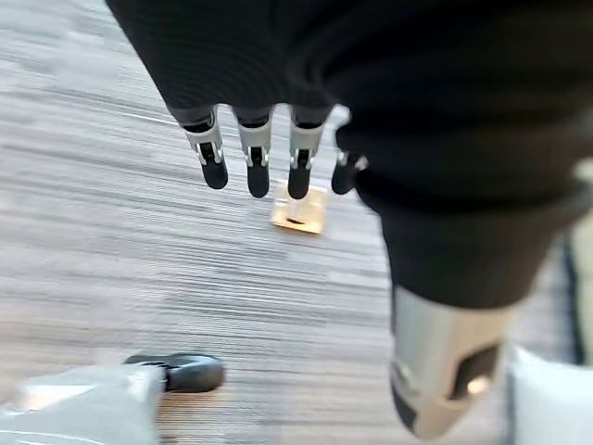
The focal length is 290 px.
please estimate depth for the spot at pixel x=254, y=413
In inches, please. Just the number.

21.0

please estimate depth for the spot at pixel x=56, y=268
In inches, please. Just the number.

19.8

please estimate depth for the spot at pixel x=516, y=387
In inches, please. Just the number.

26.3

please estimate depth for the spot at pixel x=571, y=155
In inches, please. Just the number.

1.6

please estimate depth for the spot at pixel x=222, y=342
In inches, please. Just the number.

21.3

